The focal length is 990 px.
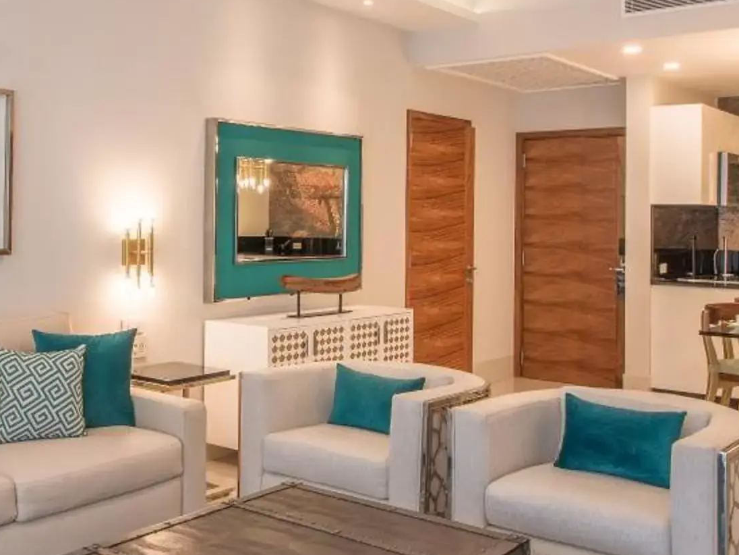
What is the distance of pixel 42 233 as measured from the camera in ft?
14.9

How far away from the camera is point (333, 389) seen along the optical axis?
467 centimetres

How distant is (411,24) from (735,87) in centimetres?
300

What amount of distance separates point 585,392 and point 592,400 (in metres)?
0.11

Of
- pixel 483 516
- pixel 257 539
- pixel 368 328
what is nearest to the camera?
pixel 257 539

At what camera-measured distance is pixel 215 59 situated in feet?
18.2

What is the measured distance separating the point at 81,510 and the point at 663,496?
2.05 m

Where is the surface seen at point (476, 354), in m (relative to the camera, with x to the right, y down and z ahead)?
(0.81, 0.61, 8.36)

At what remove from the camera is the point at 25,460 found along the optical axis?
3.54 m

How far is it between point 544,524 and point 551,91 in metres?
5.69

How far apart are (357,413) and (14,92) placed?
2.13 m

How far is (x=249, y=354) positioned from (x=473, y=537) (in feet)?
8.71

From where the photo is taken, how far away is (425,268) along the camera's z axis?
764cm

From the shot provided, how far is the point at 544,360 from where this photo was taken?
8.88 meters

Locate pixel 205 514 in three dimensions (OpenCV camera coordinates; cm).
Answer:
(-51, 72, 301)

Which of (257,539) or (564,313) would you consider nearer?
(257,539)

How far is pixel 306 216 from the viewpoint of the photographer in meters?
6.27

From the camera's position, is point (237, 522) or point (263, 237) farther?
point (263, 237)

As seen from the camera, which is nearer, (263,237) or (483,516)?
(483,516)

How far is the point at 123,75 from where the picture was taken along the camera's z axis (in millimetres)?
4941

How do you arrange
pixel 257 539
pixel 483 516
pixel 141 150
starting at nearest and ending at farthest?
pixel 257 539 < pixel 483 516 < pixel 141 150

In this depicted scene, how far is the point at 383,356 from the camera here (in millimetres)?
6463

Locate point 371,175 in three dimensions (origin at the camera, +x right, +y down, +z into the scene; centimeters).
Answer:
(-2, -72, 693)
